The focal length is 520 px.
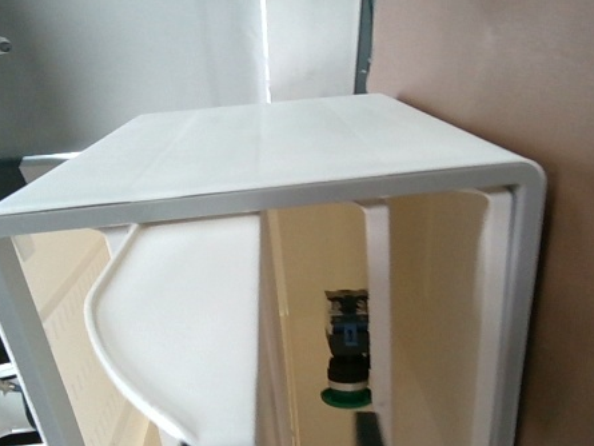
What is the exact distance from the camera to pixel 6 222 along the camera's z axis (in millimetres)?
254

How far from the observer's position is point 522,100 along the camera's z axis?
0.297 metres

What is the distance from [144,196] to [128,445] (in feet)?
0.781

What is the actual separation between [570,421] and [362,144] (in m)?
0.196

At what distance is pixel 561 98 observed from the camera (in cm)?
25.9

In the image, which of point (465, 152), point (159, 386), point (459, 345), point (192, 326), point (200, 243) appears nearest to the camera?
point (159, 386)

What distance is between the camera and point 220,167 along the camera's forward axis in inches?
11.86

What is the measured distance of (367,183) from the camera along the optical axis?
25.8 centimetres

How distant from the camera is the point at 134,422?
413 mm

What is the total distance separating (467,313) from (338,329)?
3.41 inches

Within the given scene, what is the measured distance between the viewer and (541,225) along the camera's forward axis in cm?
28.1

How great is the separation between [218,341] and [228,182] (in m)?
0.122

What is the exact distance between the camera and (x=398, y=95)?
0.575m

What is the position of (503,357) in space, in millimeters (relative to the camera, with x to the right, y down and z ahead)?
(123, 80, 297)

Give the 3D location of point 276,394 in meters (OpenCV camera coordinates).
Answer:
(-0.008, 0.068, 0.201)

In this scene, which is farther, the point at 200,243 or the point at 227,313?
the point at 200,243

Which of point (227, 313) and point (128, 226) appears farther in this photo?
point (128, 226)

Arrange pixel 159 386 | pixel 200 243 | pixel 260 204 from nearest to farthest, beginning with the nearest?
pixel 159 386 → pixel 200 243 → pixel 260 204

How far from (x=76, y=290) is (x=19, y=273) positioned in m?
0.071

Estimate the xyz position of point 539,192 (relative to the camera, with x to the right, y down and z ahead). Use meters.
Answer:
(0.125, -0.015, 0.263)

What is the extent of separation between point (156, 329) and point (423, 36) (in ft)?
1.300

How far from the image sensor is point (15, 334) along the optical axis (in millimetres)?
277

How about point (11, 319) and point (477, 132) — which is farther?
point (477, 132)
